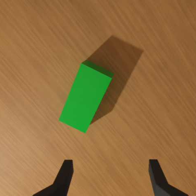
- Find out if the block at x=85, y=95 is farther than 6 inches from the camera
- Yep.
- the depth at the surface at x=66, y=79? (in inches)
- 10.9 inches.
- The surface at x=102, y=172 is how far from the camera? (in inches)
- 12.8 inches.
- Estimate how far from the lens the surface at x=97, y=112 is. (in inches)
- 11.3 inches.
- What is the distance between the camera and the surface at x=154, y=54? (in inches)
- 9.4 inches.
- Estimate depth: the surface at x=146, y=38. (in inches)
- 9.2 inches.
